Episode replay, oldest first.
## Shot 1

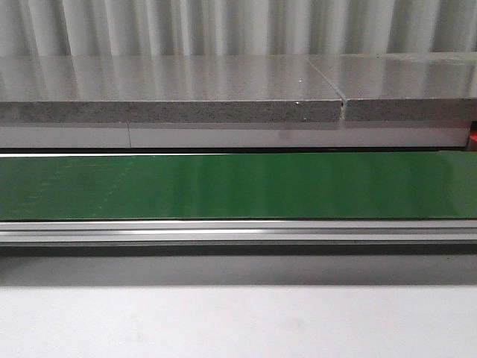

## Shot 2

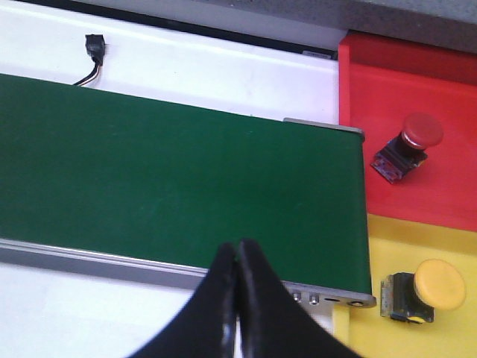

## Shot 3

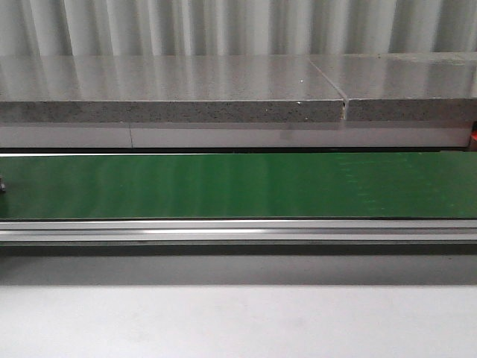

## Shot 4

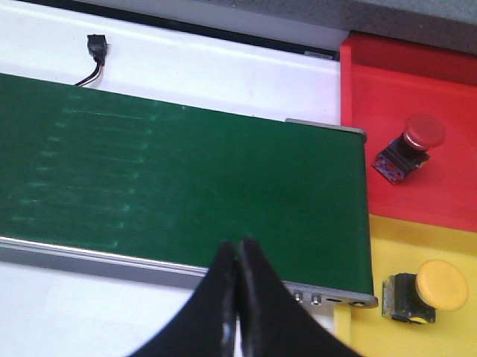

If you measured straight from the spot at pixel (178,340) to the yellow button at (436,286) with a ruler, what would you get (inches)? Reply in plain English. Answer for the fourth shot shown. Somewhere around 10.6in.
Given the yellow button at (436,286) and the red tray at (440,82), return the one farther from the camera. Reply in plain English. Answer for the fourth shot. The red tray is the more distant one.
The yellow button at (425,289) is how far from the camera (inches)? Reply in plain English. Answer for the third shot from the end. The depth is 10.8in.
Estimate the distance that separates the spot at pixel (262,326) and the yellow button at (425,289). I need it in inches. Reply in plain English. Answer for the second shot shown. Close to 9.9in.
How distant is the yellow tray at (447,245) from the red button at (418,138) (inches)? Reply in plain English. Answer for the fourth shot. Close to 4.5in.
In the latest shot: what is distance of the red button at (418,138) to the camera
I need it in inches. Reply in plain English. Approximately 13.6in.
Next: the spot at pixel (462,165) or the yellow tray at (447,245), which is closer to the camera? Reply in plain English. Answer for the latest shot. The yellow tray at (447,245).
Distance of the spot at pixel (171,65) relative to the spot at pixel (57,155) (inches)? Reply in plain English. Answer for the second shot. Somewhere around 8.1in.
